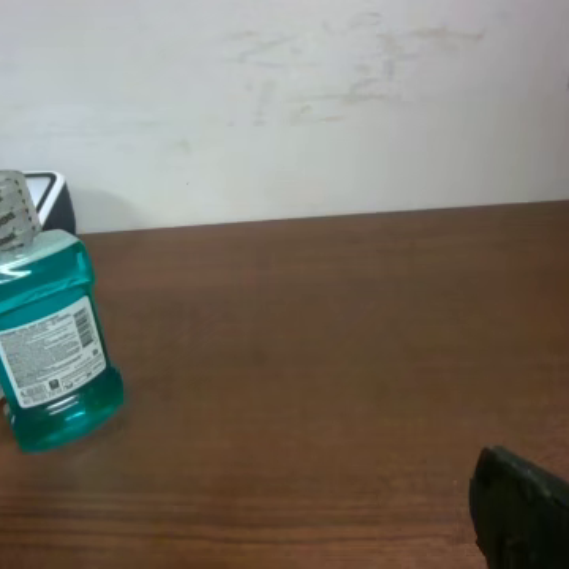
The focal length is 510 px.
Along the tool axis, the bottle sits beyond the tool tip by 18 centimeters.
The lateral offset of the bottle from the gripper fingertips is 11 centimeters left.
